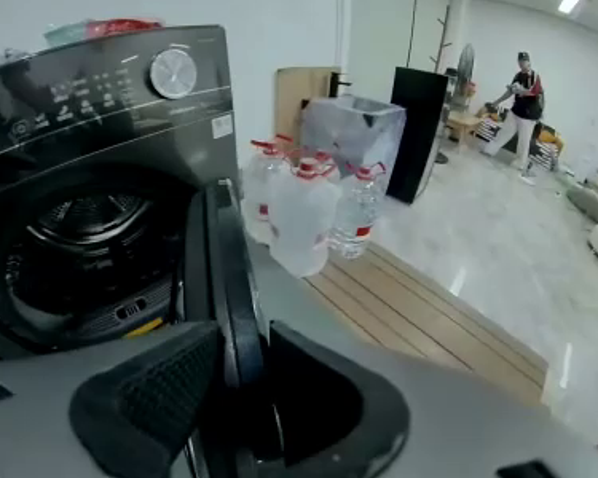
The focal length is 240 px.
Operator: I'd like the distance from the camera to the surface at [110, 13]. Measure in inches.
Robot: around 18.1 in
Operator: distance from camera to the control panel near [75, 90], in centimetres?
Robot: around 16.0 cm
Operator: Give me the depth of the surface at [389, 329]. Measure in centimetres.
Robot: around 101.2 cm
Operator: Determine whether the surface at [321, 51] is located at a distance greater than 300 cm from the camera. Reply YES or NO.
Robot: NO
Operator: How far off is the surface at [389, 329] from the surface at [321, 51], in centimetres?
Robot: around 156.6 cm
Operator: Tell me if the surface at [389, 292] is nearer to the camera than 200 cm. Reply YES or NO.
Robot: YES
